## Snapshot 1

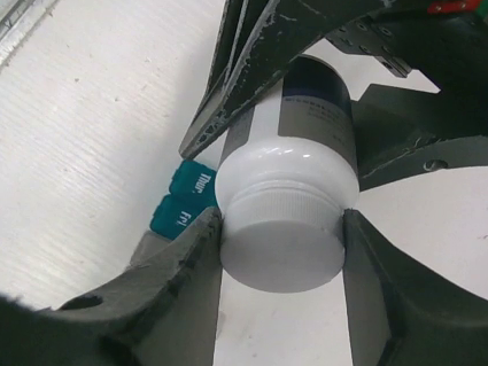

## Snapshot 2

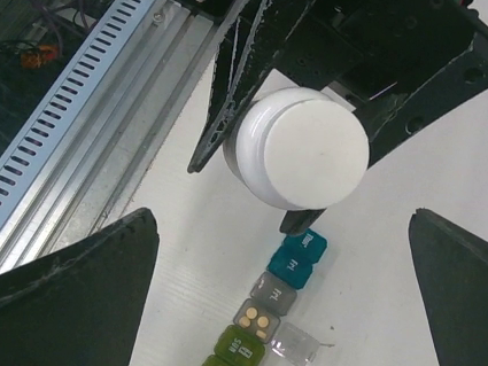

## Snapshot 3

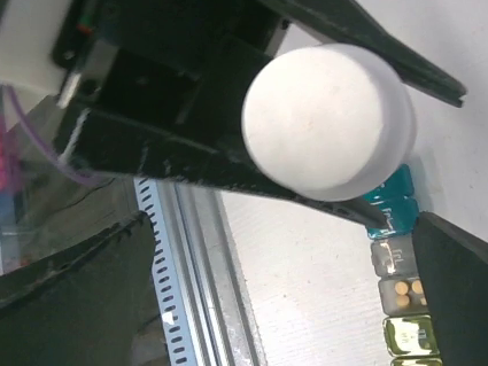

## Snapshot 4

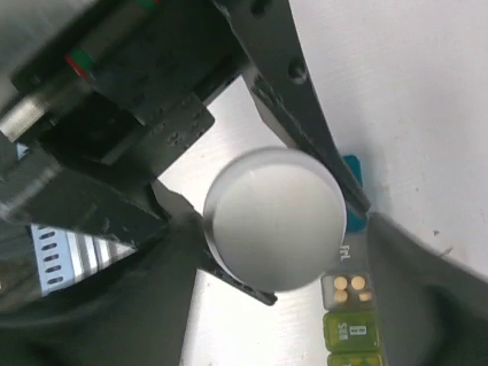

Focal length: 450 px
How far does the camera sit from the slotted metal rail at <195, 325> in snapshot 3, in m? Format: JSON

{"estimate_m": 0.467}

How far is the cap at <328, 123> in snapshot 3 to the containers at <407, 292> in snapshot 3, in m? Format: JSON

{"estimate_m": 0.246}

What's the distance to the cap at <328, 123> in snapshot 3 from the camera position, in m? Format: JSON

{"estimate_m": 0.119}

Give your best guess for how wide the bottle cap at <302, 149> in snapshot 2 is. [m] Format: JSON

{"estimate_m": 0.050}

